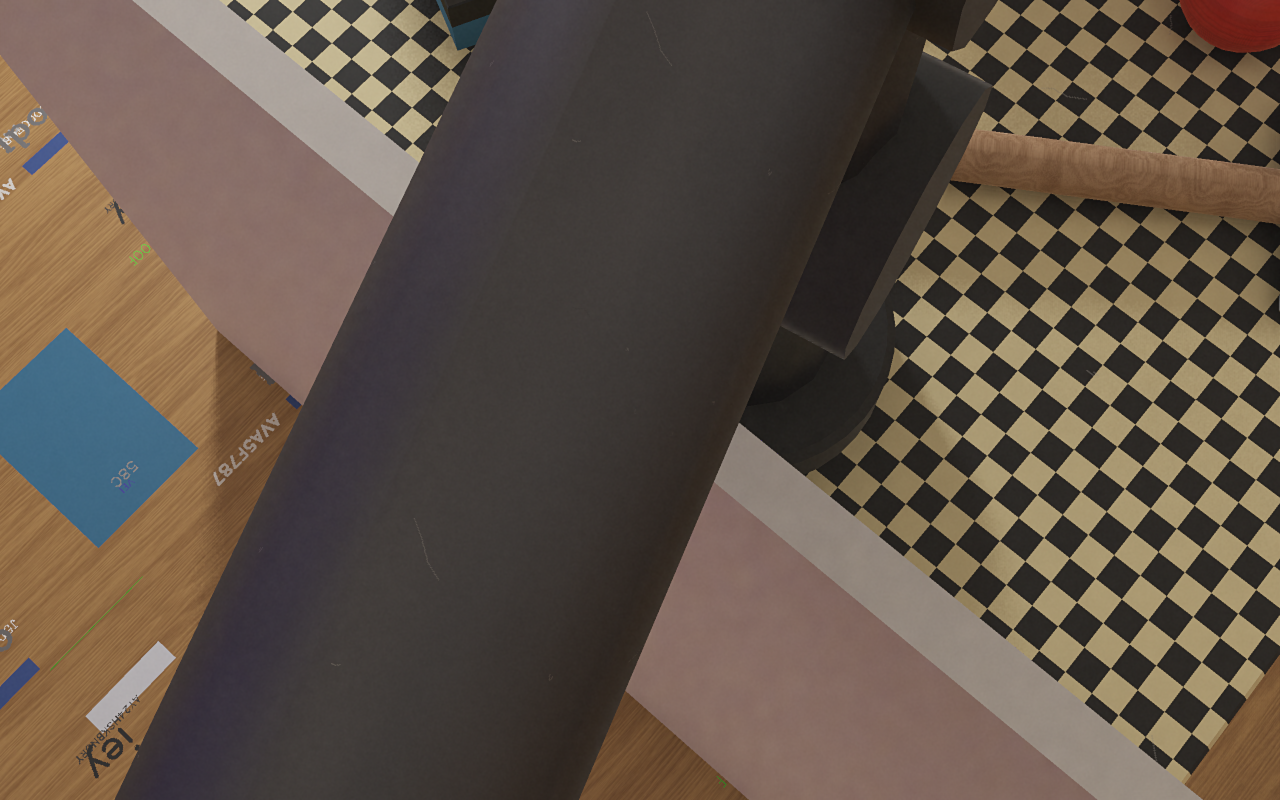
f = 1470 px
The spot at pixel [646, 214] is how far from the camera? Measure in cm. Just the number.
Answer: 25.4
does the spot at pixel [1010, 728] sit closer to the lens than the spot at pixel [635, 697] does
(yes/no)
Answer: Yes
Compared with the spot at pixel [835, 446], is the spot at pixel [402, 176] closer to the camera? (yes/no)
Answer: Yes
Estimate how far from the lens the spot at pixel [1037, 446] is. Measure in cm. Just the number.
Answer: 66.2
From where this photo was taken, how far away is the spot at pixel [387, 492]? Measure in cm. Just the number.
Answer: 24.5
